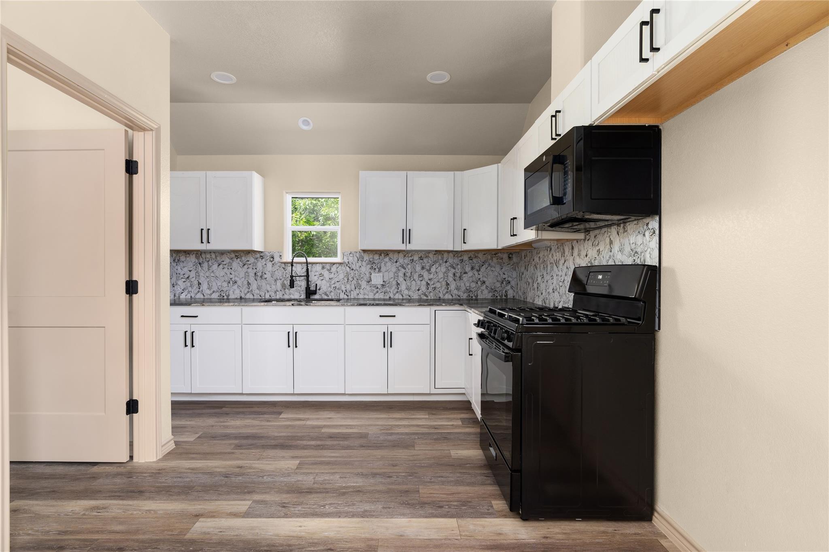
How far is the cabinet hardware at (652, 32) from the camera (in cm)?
131.1
